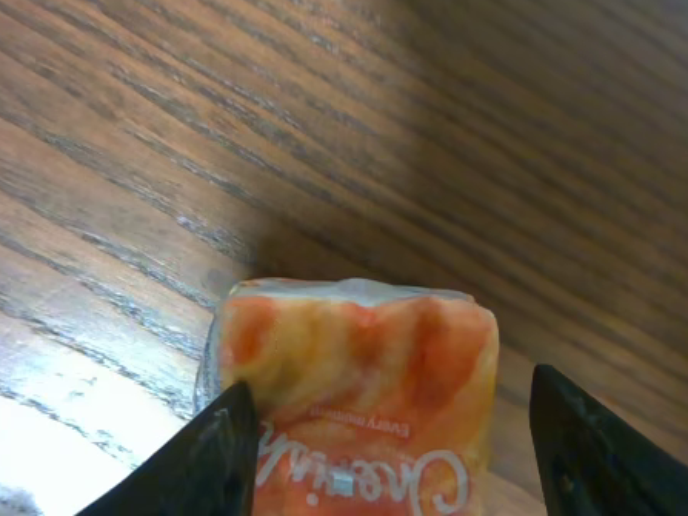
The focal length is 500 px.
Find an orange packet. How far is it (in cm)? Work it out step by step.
Location: (360, 355)
Opposite edges: (254, 397), (493, 397)
Span in pixels = 493 - 254 = 239 px
True span ≈ 4.3 cm
Depth = focal length · true span / span in pixels = 500 · 4.3 / 239 = 9.0 cm
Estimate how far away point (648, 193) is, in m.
0.13
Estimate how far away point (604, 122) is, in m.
0.13
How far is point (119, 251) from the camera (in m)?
0.10
